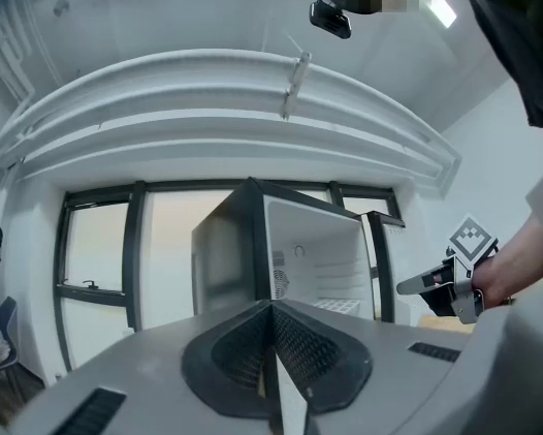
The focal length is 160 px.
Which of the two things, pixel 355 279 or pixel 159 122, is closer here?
pixel 355 279

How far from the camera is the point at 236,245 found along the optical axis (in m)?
0.203

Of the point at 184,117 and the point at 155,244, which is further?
the point at 155,244

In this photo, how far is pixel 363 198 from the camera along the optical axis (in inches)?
59.15

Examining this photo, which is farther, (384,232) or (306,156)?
(306,156)

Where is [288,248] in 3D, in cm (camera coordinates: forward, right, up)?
(50.8, 5.7, -10.3)

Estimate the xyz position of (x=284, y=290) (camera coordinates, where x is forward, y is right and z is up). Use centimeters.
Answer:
(43.9, 3.9, -22.0)

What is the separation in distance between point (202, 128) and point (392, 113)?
4.468 feet

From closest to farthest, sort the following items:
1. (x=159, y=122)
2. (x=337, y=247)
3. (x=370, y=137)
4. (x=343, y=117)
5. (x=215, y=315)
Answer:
(x=215, y=315), (x=337, y=247), (x=159, y=122), (x=343, y=117), (x=370, y=137)

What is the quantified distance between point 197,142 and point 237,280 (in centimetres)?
107.2

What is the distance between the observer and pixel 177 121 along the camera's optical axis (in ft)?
2.735

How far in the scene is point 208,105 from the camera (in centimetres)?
75.6

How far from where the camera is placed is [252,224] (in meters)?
0.184

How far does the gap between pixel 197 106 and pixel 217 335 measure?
41.52 inches

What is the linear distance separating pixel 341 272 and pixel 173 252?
1076mm

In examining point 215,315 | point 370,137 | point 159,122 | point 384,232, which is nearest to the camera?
point 215,315

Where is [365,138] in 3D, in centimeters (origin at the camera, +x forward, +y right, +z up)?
(115.6, 81.1, 68.1)

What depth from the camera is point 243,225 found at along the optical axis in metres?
0.198

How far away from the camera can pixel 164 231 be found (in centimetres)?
102.5

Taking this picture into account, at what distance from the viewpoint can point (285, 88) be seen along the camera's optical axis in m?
0.764

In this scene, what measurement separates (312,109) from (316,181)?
0.654 metres

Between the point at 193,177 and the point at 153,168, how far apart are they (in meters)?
0.303

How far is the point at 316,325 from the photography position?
0.229 feet
